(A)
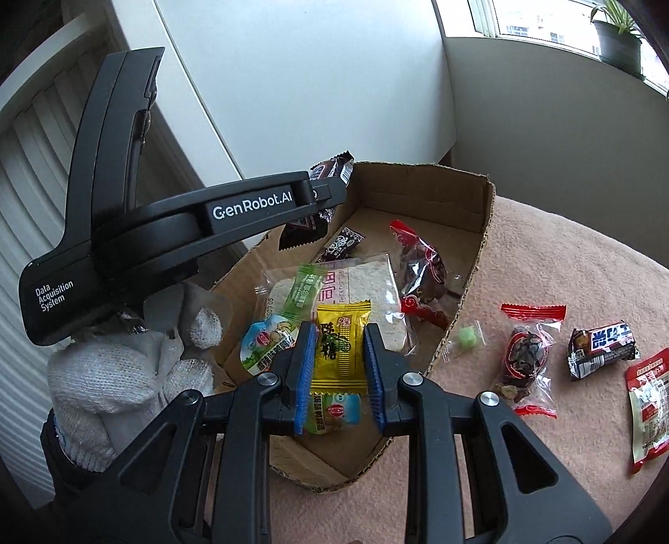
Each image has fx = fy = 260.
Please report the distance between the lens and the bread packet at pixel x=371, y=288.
~0.177 m
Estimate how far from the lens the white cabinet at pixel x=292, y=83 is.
~0.238 m
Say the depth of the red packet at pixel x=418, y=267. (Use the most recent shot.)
~0.171 m
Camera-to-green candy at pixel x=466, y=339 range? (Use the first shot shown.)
~0.160 m
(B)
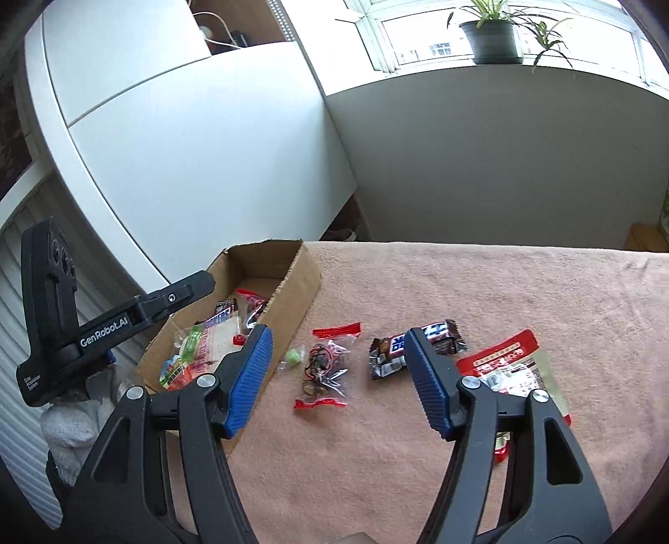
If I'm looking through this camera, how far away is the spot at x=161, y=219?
~0.326 m
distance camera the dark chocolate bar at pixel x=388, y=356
~0.208 m
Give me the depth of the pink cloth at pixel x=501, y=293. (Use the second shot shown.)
~0.219 m
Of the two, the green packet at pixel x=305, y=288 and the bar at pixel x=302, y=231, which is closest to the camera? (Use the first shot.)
The bar
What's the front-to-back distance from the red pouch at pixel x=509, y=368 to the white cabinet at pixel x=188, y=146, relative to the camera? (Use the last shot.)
~0.187 m
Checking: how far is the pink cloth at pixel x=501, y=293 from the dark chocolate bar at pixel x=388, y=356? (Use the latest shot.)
~0.132 m
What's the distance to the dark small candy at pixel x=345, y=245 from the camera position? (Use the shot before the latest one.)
~0.249 m
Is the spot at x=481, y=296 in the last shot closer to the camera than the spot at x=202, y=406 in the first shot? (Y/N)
N
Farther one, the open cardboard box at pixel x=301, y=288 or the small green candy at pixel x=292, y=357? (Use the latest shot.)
The open cardboard box
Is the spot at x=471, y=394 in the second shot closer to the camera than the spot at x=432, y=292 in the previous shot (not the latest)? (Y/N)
Y
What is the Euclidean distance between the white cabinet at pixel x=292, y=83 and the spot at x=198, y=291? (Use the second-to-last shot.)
~0.256 m
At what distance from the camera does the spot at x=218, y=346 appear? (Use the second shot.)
~0.252 m
